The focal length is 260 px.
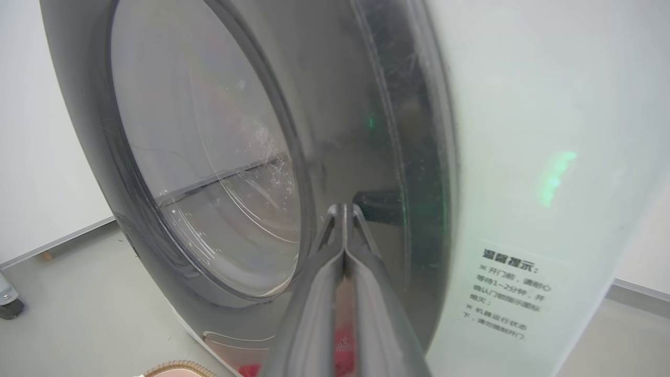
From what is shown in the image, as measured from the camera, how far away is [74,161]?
77.3 centimetres

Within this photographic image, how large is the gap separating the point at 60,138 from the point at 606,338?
1451mm

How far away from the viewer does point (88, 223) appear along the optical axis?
0.83 metres

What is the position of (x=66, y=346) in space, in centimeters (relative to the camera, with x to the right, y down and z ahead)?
(-62.9, 32.8, 58.1)

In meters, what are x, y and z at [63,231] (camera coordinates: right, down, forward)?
(-0.833, 0.071, 0.772)

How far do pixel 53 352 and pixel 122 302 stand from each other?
0.567 feet

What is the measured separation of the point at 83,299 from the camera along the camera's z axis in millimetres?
722

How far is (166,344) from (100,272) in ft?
1.55

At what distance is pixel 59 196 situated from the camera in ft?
2.48

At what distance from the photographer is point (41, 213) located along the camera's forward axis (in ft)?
2.38

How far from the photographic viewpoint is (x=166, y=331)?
60.9 cm

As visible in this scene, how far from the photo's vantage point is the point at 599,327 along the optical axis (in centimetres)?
48.4

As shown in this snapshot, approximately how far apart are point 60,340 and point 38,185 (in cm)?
45.2

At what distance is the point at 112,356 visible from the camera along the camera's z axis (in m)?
0.55

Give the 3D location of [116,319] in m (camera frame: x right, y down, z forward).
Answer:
(-0.558, 0.287, 0.653)

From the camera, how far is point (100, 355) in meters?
0.56

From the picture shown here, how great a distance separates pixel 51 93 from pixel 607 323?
1506 millimetres
